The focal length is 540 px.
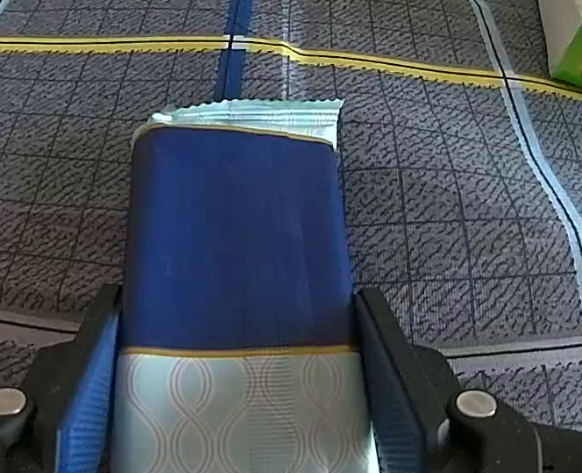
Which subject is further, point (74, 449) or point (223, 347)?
point (223, 347)

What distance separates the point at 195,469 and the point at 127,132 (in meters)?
0.102

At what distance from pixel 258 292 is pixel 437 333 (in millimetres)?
47

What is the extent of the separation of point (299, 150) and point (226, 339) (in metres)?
0.053

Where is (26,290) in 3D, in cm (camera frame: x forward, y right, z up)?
(12.5, -6.6, -1.6)

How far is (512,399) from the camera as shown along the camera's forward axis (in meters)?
0.120

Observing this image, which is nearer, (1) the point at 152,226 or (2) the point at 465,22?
(1) the point at 152,226

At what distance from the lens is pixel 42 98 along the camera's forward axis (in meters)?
0.159

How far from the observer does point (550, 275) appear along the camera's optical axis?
140 mm

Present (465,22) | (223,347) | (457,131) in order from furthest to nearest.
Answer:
1. (465,22)
2. (457,131)
3. (223,347)

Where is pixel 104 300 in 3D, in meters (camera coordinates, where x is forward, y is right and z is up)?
(0.107, -0.038, -0.014)

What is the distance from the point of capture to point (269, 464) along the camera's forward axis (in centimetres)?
9.6

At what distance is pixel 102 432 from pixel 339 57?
143mm

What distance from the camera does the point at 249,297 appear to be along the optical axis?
0.112m

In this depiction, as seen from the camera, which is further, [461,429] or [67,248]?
[67,248]

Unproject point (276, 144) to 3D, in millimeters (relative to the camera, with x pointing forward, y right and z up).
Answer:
(134, -4, 23)

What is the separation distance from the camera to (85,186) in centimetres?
14.3

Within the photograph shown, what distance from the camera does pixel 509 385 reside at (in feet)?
0.401

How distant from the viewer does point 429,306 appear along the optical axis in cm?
13.2

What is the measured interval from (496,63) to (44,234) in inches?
6.63

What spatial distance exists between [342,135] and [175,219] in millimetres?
65

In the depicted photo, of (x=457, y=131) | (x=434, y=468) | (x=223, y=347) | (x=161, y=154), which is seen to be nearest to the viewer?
(x=434, y=468)

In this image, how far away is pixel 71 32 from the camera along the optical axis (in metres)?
0.178
